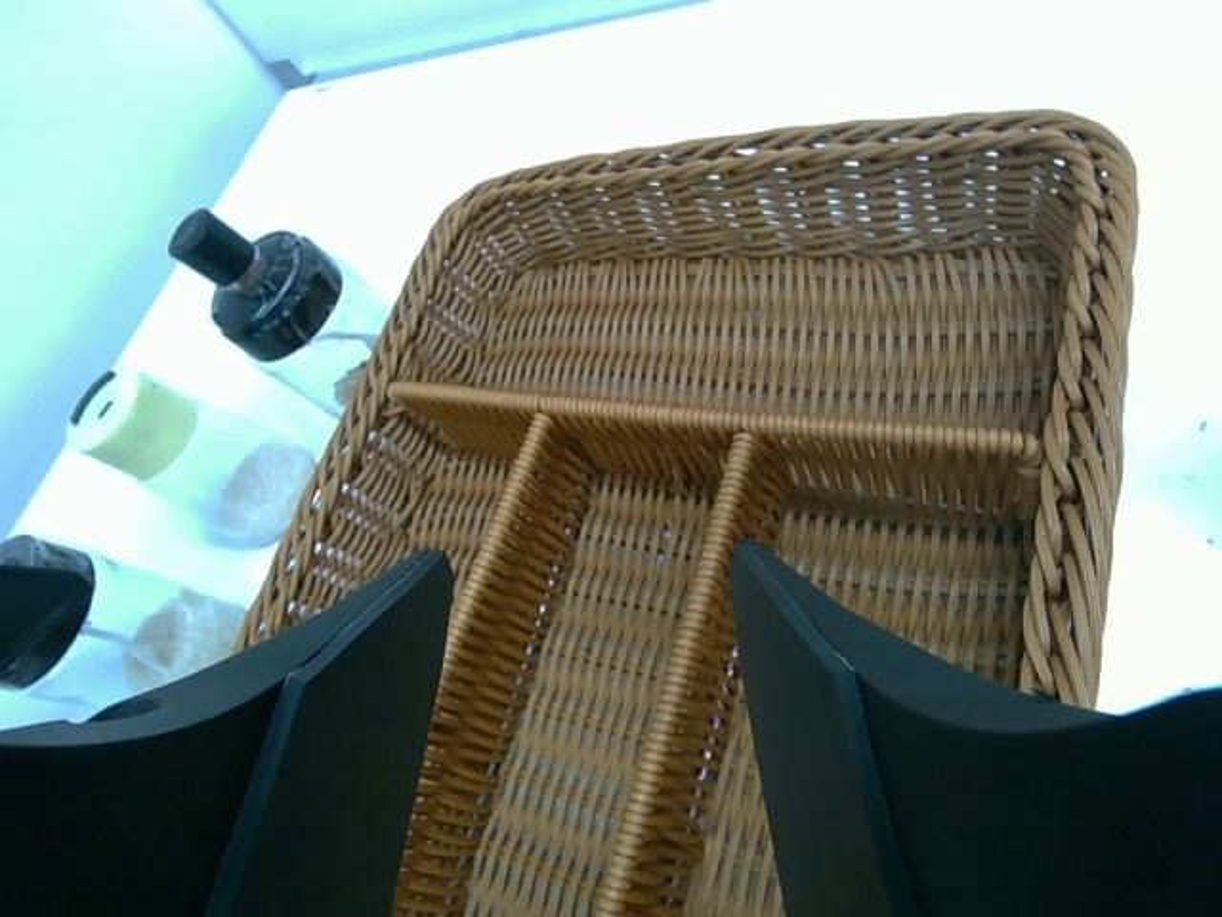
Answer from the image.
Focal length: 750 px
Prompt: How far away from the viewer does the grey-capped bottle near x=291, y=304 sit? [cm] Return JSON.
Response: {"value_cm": 32.7}

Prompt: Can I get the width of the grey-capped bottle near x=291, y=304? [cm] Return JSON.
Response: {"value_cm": 5.7}

